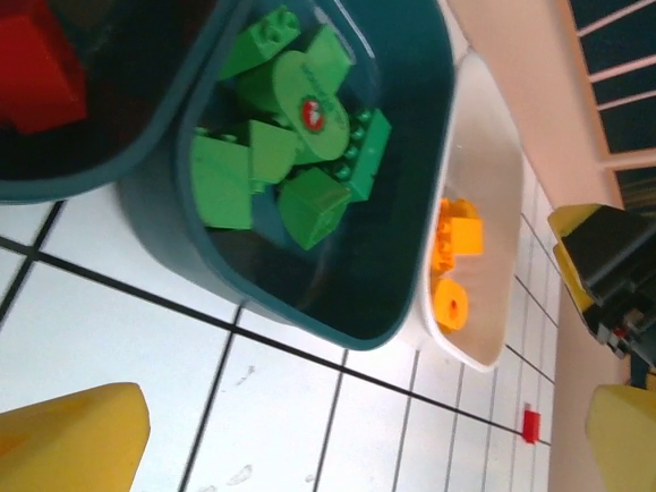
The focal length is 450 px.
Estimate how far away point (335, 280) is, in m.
0.286
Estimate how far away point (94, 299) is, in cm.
18.3
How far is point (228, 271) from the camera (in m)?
0.157
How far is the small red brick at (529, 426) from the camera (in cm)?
61.7
